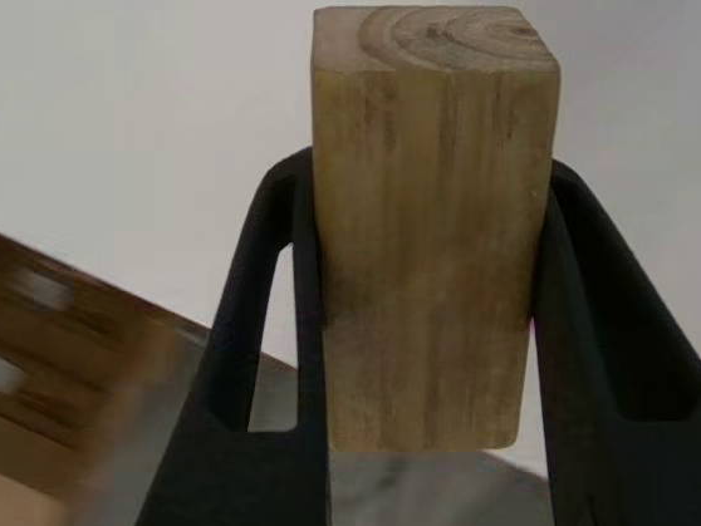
0.6 inches: is the chunky light-wood arched block wider than that? Format: JSON
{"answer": true}
Need the chunky light-wood arched block's length. Use inches. Format: JSON
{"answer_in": 2.6}
